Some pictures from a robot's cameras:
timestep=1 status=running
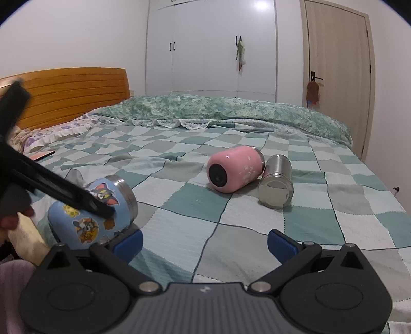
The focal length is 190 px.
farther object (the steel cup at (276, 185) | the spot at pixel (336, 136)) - the spot at pixel (336, 136)
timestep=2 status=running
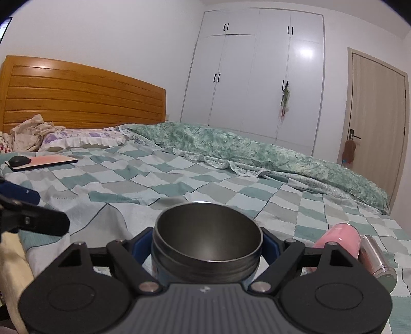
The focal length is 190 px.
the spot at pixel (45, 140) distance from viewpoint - 67.8 cm
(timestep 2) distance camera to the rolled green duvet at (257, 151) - 102.7 cm
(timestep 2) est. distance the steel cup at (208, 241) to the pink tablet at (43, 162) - 71.1 cm
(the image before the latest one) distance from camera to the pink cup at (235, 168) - 34.2 cm
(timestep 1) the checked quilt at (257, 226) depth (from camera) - 27.2 cm
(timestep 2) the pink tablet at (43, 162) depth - 51.1 cm
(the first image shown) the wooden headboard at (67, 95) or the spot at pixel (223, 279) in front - the spot at pixel (223, 279)
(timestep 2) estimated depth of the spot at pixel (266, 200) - 56.6 cm
